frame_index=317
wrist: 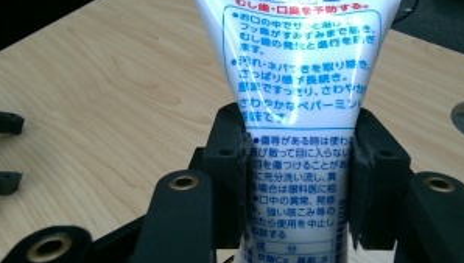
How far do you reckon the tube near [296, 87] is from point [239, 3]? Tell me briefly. Somewhere around 2.6 cm.
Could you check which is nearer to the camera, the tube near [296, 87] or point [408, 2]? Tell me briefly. The tube near [296, 87], by the look of it.
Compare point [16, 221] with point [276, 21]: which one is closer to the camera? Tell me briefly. Point [276, 21] is closer.
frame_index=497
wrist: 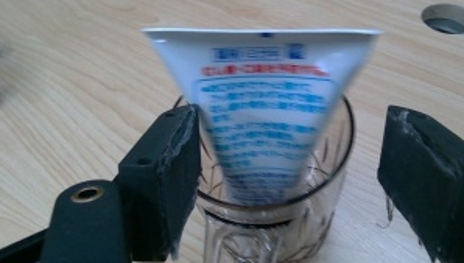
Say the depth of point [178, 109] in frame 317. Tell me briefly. 36.7 cm, roughly.
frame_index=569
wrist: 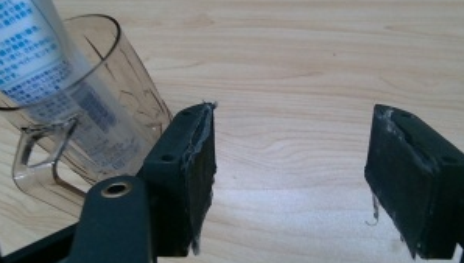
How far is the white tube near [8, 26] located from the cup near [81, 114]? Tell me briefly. About 5.0 cm apart.
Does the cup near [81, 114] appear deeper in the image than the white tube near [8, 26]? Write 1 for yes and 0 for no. 1
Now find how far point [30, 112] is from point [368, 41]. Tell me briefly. 24.2 cm or so.
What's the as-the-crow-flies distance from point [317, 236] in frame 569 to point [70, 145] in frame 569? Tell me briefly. Estimated: 14.2 cm.
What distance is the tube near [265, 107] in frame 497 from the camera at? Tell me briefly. Somewhere near 10.9 cm.
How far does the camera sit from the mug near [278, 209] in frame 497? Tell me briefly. I'd say 11.9 cm.
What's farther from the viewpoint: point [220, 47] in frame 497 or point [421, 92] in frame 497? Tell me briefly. Point [421, 92] in frame 497, it's more distant.
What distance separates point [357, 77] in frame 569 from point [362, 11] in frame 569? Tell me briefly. They're about 8.7 cm apart.
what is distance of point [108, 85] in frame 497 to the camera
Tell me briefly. Roughly 32.1 cm.
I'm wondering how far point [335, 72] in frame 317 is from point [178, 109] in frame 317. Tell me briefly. Roughly 29.5 cm in a straight line.
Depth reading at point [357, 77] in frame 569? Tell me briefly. The camera is 25.0 cm from point [357, 77] in frame 569.
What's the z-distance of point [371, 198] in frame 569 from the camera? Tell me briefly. Depth: 19.0 cm.
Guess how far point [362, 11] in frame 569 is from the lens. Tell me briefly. The depth is 29.8 cm.
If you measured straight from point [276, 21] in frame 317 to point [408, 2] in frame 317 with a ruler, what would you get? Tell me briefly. 170.3 cm or so.
